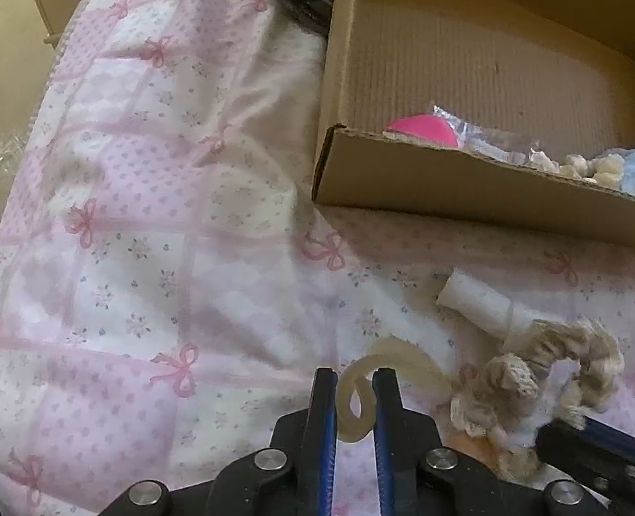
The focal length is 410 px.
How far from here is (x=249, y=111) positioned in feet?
0.710

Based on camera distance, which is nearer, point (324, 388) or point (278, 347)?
point (324, 388)

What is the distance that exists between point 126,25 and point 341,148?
23.4 centimetres

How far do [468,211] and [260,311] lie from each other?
0.106 meters

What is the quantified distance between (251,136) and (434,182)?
10.7 cm

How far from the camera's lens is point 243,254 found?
0.179m

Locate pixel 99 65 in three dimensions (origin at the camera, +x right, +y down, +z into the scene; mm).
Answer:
(-151, -130, 228)

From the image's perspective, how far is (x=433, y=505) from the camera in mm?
67

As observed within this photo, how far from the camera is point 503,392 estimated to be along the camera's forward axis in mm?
150

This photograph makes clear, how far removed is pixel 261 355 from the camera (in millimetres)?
164

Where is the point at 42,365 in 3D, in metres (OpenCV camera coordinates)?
(-0.129, 0.048, 0.154)

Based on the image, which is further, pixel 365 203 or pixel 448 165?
pixel 365 203

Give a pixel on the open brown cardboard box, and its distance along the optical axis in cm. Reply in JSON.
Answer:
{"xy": [525, 212], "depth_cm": 16.9}

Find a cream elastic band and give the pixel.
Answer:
(359, 398)

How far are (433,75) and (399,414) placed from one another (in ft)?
0.675

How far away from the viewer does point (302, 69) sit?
232 millimetres

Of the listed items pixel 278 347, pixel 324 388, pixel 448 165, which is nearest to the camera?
pixel 324 388

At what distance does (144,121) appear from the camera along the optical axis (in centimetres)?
21.1

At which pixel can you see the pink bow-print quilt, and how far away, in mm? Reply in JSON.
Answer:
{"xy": [127, 219], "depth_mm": 180}

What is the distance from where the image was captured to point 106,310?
0.169 meters
